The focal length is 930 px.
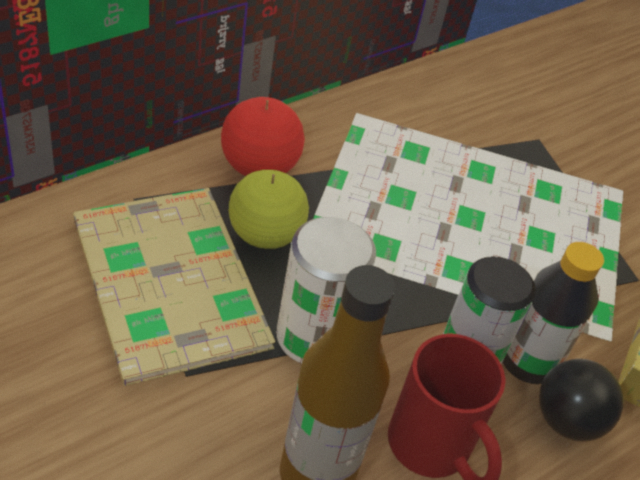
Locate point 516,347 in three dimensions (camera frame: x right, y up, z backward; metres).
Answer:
(0.167, -0.091, -0.787)

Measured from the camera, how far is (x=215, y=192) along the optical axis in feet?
2.960

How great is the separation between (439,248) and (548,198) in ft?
0.490

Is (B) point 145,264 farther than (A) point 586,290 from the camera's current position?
Yes

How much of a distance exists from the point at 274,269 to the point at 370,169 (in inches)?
6.84

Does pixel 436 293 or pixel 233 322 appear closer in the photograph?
pixel 233 322

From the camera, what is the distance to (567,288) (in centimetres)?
72.4

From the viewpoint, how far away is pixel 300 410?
2.061ft

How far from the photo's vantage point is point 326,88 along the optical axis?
1.472 metres

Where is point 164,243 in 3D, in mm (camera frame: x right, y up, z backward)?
(-141, -3, -836)

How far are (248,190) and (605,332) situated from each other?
35.2cm

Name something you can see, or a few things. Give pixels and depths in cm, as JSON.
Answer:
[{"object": "ball", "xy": [581, 400], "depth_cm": 72.6}]

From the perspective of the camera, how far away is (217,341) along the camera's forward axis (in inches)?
30.43

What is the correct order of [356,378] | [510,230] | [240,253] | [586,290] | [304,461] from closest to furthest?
[356,378]
[304,461]
[586,290]
[240,253]
[510,230]

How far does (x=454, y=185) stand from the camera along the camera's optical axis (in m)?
0.956

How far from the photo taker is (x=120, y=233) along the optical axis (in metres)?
0.837

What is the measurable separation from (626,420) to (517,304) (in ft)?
0.622

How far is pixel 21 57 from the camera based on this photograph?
3.560 feet
